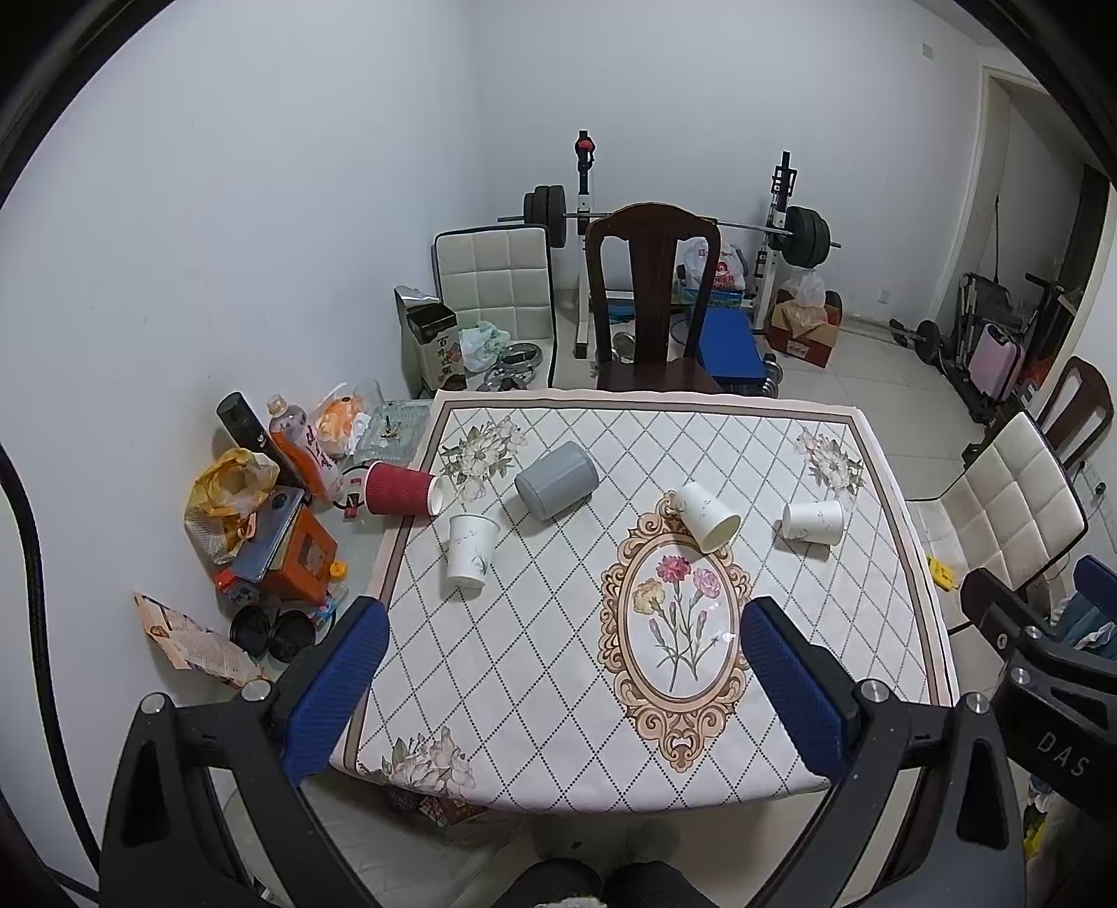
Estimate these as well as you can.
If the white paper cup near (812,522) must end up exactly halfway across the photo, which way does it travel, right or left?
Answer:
Left
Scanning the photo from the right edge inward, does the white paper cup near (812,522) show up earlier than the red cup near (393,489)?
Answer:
Yes
